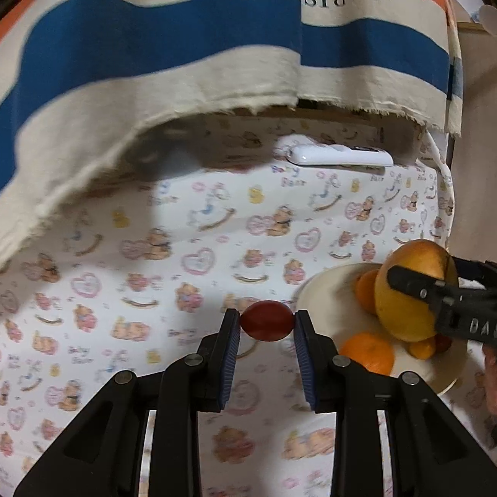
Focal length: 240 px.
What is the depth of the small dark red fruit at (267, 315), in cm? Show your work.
True size: about 2.2 cm
Endpoints: (267, 300), (267, 341)
Size in the image = 341 - 300 = 41 px
Depth = focal length * true size / size in the image = 240 * 2.2 / 41 = 12.9 cm
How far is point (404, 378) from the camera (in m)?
0.063
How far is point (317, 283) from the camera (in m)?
0.260
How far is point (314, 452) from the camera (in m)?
0.127
